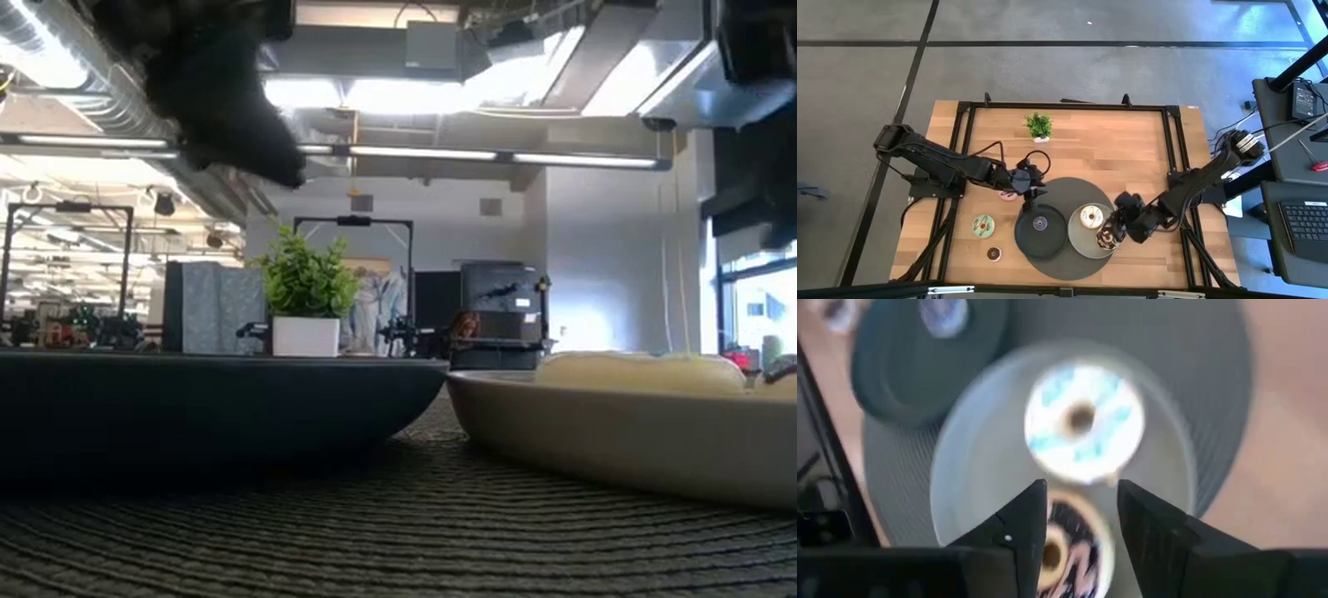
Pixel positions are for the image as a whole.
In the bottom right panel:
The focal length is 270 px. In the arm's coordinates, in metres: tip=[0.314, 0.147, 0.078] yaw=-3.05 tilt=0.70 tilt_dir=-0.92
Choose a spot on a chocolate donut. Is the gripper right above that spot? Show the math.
Chocolate donut: pixel (1064, 552)
Where the gripper would land: (1129, 499)
Error right in the image ≈ -0.034 m
Error up in the image ≈ -0.032 m
Image right, in the arm's axes = (cos(yaw), sin(yaw)) = (cos(-3.05), sin(-3.05)) = (-0.996, -0.091)
Image up, in the arm's axes = (-sin(yaw), cos(yaw)) = (0.091, -0.996)
Move = error right × image right + error up × image up = -0.034 × (-0.996, -0.091) + (-0.032) × (0.091, -0.996) = (0.031, 0.035) m
Goal = tip + move = (0.314, 0.147) + (0.031, 0.035) = (0.345, 0.182) m
Length of the move = √(0.031² + 0.035²) = 0.047 m
Lined up (within 0.02 m)? 0.047 ≥ 0.02, so no
